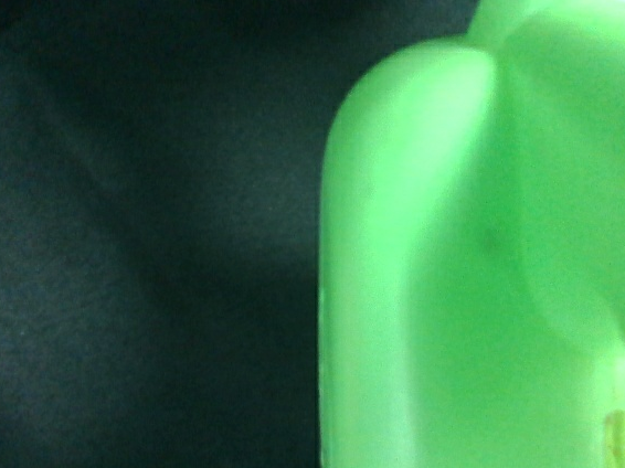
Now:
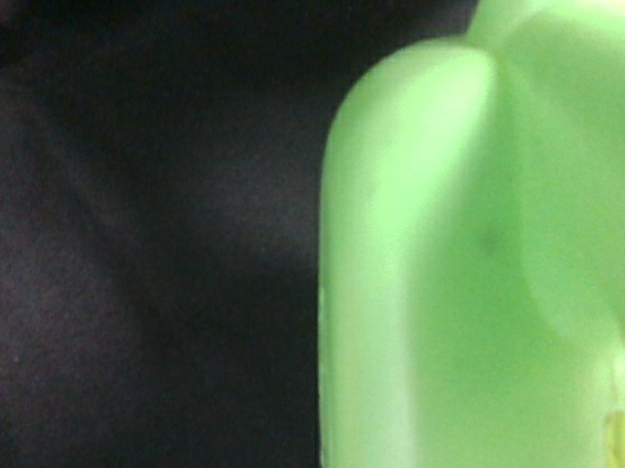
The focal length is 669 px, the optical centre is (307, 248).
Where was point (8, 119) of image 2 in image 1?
[1, 87]
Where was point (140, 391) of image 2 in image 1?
[152, 359]
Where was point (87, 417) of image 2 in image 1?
[99, 389]
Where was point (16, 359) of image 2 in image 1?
[22, 333]
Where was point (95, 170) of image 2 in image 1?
[93, 135]
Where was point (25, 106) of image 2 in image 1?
[18, 73]
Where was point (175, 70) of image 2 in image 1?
[169, 27]
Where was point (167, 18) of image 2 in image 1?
out of view
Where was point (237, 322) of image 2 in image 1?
[247, 284]
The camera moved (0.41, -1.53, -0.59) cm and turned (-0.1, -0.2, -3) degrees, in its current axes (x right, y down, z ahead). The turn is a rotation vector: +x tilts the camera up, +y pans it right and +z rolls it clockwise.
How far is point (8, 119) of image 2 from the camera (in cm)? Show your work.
In image 1: (1, 87)
Lens distortion: small
Without the rotation = (1, 87) rotated by (0.1, 0.2, 3) degrees = (13, 70)
Parallax in y = 70 - 119 = -49 px
Pixels from centre = 70 - 248 = -178 px
Depth = (focal length * move down - pixels from centre * move ahead) / parallax = (669 * (-1.53) - (-178) * (-0.59)) / (-49) = (-1023.57 - 105.02) / (-49) = -1128.59 / (-49) = 23.0 cm
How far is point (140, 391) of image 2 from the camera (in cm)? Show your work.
In image 1: (152, 359)
Lens distortion: small
Without the rotation = (152, 359) rotated by (0.1, 0.2, 3) degrees = (149, 350)
Parallax in y = 350 - 391 = -41 px
Pixels from centre = 350 - 248 = 102 px
Depth = (focal length * move down - pixels from centre * move ahead) / parallax = (669 * (-1.53) - 102 * (-0.59)) / (-41) = (-1023.57 - (-60.18)) / (-41) = -963.39 / (-41) = 23.5 cm
